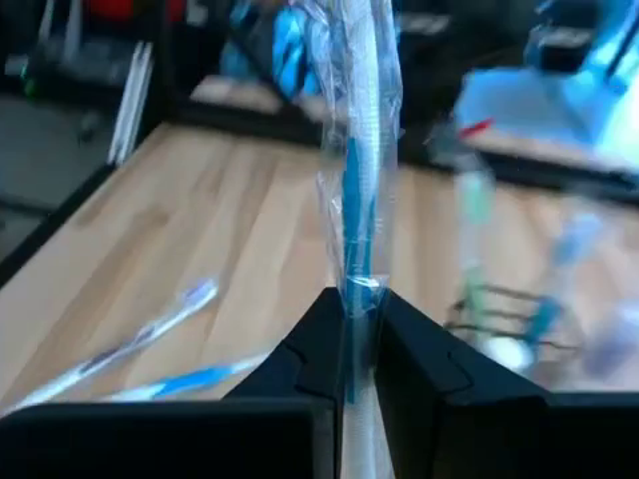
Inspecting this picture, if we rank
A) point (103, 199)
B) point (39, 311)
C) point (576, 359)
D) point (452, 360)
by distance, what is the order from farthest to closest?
point (103, 199), point (576, 359), point (39, 311), point (452, 360)

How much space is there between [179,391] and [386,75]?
0.294 meters

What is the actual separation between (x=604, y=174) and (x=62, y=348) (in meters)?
0.707

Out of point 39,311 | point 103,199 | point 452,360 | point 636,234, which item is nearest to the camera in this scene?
point 452,360

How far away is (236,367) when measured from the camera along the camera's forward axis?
0.346 meters

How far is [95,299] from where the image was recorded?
0.378m

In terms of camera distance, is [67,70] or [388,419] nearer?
[388,419]

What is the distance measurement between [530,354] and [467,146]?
347 millimetres

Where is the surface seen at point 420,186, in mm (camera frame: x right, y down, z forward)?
(135, -71, 576)

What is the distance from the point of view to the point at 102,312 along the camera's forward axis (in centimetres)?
36.9

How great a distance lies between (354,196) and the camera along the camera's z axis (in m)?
0.101

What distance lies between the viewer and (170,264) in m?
0.419

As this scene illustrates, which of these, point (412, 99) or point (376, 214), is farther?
point (412, 99)

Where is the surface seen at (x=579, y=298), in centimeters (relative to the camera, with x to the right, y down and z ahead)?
(27.3, 6.2, 45.2)

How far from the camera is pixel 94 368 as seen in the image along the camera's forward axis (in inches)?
12.93

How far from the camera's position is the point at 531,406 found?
3.8 cm

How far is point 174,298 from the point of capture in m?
0.388

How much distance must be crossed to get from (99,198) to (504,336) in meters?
0.443

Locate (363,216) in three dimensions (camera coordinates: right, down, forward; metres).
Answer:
(0.010, -0.005, 0.100)

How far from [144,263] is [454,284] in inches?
12.11

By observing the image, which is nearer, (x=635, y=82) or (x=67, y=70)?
(x=67, y=70)

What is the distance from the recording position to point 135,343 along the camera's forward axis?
0.349 metres

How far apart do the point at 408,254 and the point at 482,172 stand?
0.688 feet
